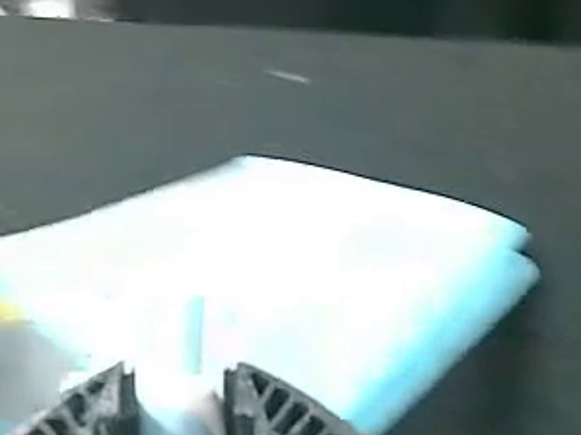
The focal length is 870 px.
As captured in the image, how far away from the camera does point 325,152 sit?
1.364ft

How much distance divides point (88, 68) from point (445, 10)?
336mm

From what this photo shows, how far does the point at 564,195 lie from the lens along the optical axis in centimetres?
36.2

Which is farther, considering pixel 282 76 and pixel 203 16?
pixel 203 16

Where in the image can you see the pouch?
(265, 272)

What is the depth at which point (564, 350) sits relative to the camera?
0.974ft

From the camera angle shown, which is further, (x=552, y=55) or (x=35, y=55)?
(x=35, y=55)

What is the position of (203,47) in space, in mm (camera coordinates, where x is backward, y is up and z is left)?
(-524, 101, 52)

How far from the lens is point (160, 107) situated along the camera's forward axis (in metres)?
0.476

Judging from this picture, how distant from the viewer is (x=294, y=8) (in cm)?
70.2

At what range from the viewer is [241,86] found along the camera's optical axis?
0.479 metres

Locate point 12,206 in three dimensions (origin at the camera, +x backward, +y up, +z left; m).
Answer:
(-0.424, 0.005, 0.135)

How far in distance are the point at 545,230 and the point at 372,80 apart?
0.149 m

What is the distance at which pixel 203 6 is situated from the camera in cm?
71.3

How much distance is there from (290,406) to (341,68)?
0.373 meters

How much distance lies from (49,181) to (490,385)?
24.8 cm

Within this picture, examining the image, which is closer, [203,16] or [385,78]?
[385,78]

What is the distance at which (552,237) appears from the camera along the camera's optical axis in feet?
1.122
